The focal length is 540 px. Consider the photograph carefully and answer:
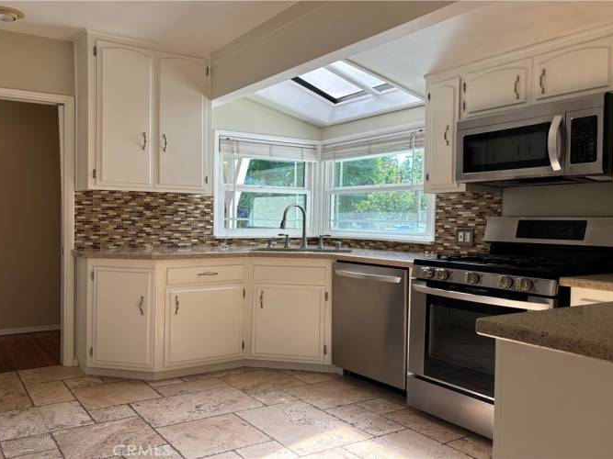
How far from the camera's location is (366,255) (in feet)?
11.3

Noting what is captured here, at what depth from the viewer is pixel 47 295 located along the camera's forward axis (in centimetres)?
480

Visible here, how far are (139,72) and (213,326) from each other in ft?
5.95

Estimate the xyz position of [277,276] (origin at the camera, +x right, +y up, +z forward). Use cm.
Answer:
(-20, -32, 370)

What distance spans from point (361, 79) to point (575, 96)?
5.80 feet

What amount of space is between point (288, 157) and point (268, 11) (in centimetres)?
163

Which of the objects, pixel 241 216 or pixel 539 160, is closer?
pixel 539 160

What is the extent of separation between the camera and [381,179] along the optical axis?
14.2 ft

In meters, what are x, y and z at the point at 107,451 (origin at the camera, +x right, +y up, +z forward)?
(-0.88, -0.99, 2.38)

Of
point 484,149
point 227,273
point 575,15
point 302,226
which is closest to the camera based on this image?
point 575,15

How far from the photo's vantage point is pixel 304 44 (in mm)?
3104

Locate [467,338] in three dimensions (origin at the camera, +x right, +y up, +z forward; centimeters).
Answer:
(79, -53, 270)

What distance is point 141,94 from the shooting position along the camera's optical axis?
3.71 metres

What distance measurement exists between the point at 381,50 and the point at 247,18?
2.80ft

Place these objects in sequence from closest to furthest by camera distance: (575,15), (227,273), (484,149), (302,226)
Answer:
(575,15)
(484,149)
(227,273)
(302,226)

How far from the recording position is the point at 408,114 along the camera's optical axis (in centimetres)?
398

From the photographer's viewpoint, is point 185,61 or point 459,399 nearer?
point 459,399

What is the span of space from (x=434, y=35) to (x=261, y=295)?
1.96 m

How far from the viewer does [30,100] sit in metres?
3.60

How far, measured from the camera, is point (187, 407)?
2.98 m

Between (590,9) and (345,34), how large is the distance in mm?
1107

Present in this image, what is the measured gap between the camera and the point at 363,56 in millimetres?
3300

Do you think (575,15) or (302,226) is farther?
(302,226)
